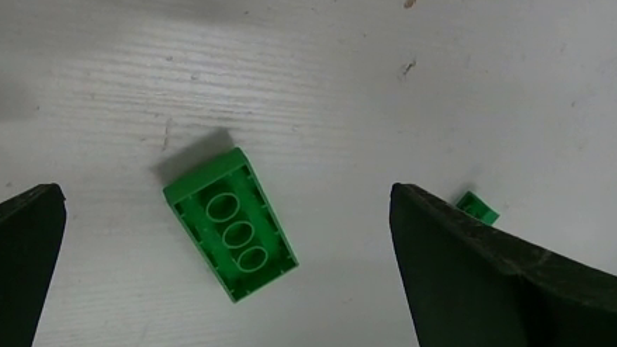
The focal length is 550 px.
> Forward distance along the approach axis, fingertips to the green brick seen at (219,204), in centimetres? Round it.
3
